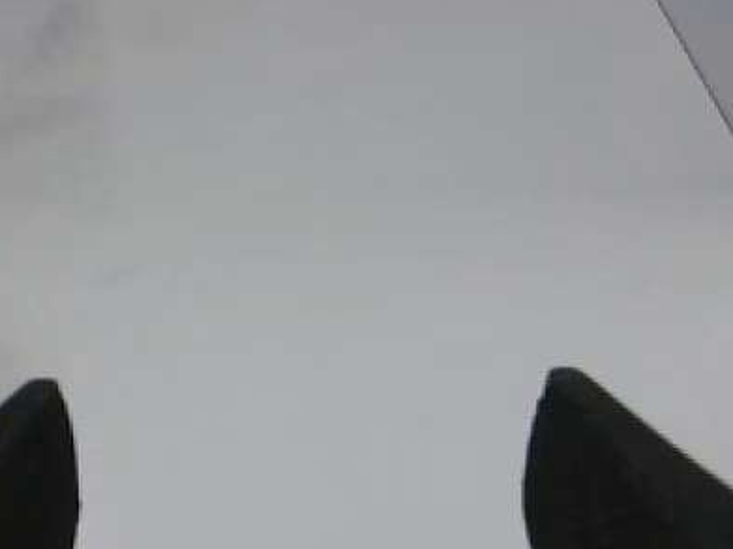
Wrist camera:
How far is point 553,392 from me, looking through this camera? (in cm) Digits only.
11.4
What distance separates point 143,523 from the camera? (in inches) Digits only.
13.0
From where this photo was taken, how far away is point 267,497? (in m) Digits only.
0.339
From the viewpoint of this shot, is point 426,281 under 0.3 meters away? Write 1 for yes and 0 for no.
0
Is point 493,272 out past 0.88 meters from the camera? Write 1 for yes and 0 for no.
0
